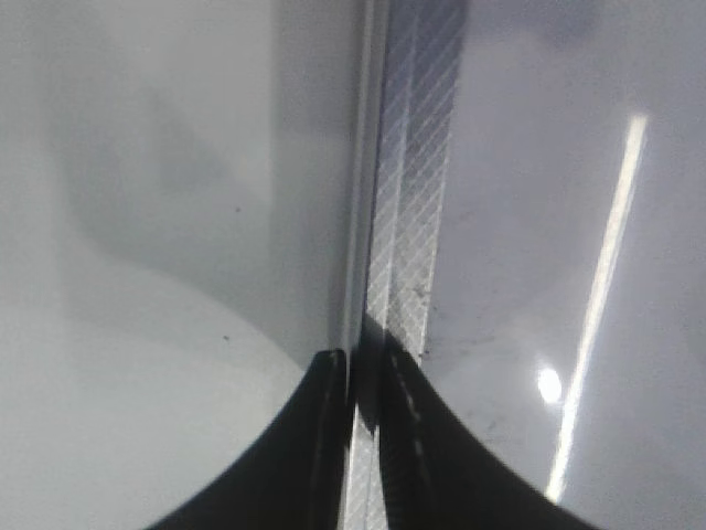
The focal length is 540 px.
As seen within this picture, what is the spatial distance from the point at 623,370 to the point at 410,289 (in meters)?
0.09

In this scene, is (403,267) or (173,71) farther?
(403,267)

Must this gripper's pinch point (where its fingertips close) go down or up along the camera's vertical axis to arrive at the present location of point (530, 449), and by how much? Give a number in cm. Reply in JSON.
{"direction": "down", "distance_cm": 2.9}

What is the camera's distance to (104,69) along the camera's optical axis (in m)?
0.11

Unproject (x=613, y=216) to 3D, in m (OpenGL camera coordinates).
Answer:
(0.074, 0.008, -0.156)

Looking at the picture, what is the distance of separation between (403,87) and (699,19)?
0.262 feet

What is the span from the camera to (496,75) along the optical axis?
0.13 meters

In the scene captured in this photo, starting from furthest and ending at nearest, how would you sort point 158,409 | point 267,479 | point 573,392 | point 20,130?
point 573,392 > point 158,409 > point 20,130 > point 267,479

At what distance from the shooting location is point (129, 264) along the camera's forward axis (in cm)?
12.1

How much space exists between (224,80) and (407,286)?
2.59 inches

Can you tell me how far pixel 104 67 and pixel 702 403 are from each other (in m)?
0.21

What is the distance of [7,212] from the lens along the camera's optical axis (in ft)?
0.36

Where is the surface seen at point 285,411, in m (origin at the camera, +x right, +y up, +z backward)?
(-0.011, -0.027, -0.090)

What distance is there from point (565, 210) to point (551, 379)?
0.05 metres

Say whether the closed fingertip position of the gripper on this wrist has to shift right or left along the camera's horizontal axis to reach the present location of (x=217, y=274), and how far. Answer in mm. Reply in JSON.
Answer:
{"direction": "left", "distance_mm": 34}

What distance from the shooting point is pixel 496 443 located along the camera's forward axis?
16.8 cm

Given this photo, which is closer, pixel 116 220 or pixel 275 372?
pixel 116 220

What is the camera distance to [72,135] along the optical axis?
0.357ft

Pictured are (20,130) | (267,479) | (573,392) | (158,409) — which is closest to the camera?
(267,479)

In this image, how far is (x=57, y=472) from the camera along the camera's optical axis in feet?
0.43

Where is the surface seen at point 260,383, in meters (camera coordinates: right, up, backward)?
(-0.024, -0.035, -0.141)

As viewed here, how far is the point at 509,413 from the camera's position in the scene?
168 millimetres

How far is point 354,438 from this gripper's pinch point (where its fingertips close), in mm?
25

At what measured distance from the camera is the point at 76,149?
0.360ft

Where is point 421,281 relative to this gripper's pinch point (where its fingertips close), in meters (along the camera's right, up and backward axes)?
(0.015, 0.026, -0.020)

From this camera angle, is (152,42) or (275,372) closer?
(152,42)
